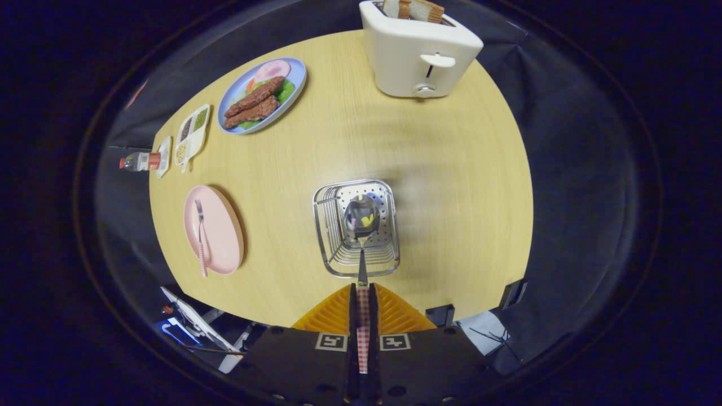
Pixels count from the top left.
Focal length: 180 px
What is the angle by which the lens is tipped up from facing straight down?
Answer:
7°
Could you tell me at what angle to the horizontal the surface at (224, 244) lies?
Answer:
1°
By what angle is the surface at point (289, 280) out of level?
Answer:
0°
